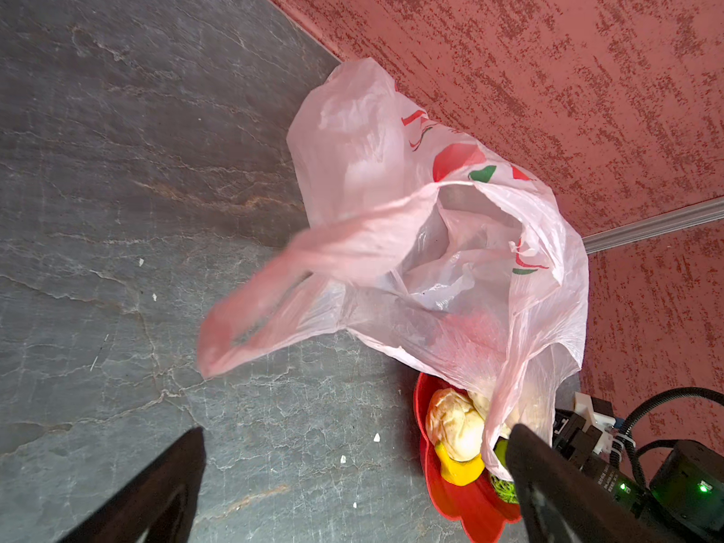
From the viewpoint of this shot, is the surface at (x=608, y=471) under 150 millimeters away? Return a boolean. false
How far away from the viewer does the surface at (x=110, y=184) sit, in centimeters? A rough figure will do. approx. 25 centimeters
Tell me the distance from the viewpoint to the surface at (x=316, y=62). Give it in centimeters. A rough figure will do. approx. 43 centimeters
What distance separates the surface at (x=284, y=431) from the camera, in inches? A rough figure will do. approx. 11 inches
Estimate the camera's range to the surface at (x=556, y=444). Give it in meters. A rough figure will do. approx. 0.38 meters
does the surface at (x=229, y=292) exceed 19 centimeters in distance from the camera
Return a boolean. true
